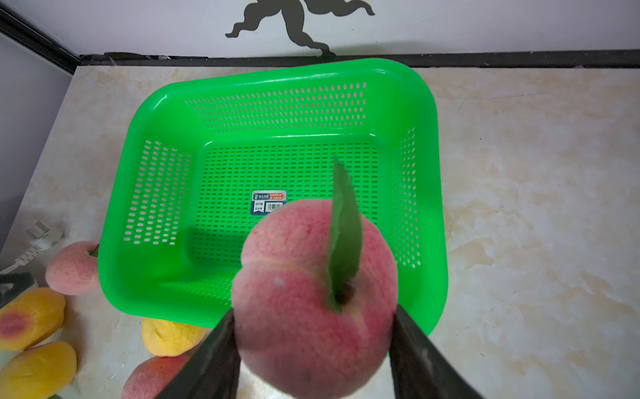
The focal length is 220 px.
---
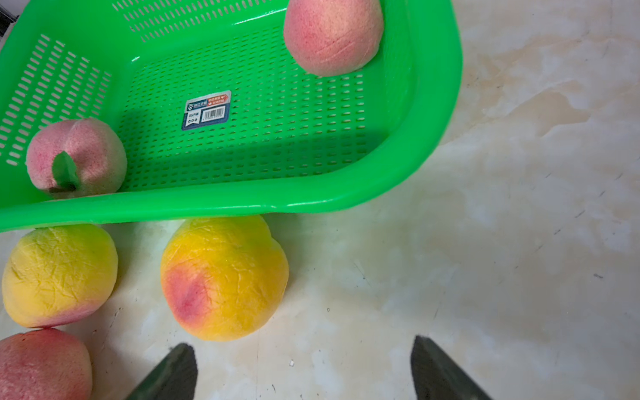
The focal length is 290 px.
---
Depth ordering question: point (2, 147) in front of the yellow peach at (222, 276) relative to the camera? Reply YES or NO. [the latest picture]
NO
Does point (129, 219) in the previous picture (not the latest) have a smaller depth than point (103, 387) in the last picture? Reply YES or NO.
NO
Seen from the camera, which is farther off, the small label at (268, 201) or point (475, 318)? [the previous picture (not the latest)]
The small label at (268, 201)
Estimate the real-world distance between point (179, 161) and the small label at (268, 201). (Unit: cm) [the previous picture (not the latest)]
Roughly 15.4 cm
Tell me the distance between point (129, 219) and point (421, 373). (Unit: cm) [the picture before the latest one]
Roughly 34.7 cm
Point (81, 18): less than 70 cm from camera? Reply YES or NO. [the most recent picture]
YES
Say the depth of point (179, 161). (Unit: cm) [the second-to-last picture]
Roughly 34.8 cm
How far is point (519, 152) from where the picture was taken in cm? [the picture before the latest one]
Roughly 27.5 cm
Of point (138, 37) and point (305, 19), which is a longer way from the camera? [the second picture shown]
Point (138, 37)
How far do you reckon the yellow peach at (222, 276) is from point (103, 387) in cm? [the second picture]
Roughly 17.6 cm
